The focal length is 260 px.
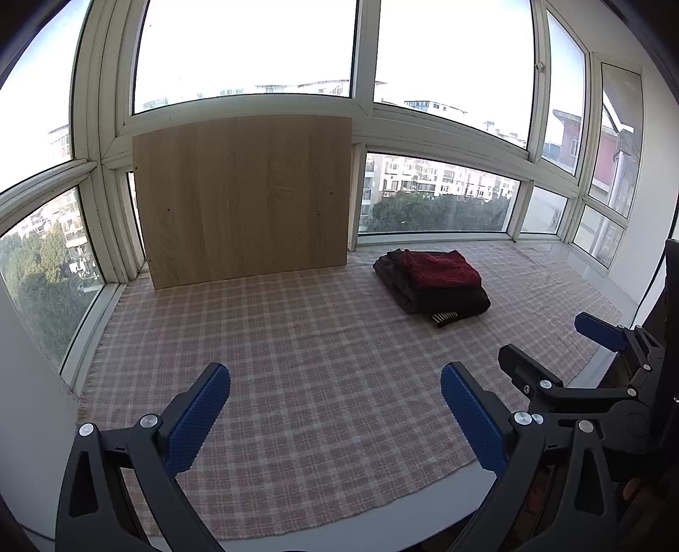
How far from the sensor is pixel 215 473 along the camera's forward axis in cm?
26.8

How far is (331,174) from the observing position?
0.612 meters

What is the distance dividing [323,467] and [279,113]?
717 millimetres

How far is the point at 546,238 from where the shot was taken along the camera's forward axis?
1.212 m

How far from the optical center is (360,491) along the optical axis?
27.1 centimetres

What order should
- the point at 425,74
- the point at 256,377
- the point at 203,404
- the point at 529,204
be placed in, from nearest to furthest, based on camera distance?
the point at 203,404 < the point at 256,377 < the point at 425,74 < the point at 529,204

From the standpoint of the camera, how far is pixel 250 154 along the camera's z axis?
20.79 inches

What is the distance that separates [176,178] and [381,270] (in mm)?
573

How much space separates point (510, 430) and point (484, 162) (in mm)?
994

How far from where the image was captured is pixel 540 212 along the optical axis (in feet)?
3.660

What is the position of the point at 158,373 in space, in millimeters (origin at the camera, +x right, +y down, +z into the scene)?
(-334, 160, 389)

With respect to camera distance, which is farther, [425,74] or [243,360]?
[425,74]

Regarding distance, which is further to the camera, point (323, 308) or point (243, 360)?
point (323, 308)

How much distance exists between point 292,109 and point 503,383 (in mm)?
776

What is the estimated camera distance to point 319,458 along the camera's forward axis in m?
0.311

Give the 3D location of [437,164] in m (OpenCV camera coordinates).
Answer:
(0.359, -0.437, 0.795)

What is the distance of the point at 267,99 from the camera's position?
1.614 ft
